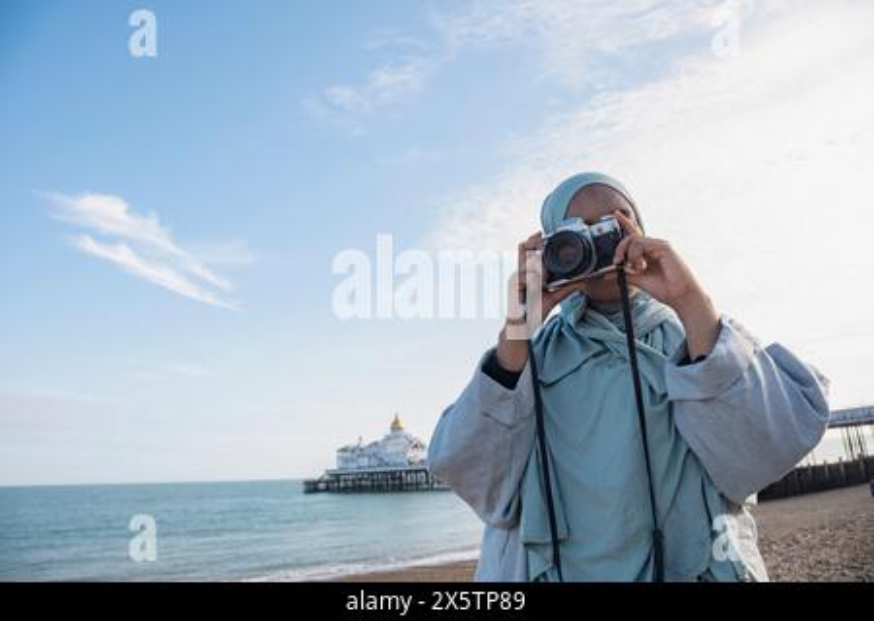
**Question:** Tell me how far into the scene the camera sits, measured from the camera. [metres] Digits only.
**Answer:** 1.57

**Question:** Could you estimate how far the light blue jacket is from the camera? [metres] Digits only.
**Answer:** 1.42

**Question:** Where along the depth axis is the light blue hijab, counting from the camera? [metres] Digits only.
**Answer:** 1.50

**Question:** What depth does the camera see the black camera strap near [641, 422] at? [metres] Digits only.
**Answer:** 1.45

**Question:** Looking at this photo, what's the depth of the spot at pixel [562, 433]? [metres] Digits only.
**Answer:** 1.55

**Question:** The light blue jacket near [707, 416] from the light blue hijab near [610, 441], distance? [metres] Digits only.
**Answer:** 0.16

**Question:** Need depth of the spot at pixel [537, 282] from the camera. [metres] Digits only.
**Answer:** 1.64

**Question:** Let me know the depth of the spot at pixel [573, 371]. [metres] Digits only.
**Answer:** 1.59

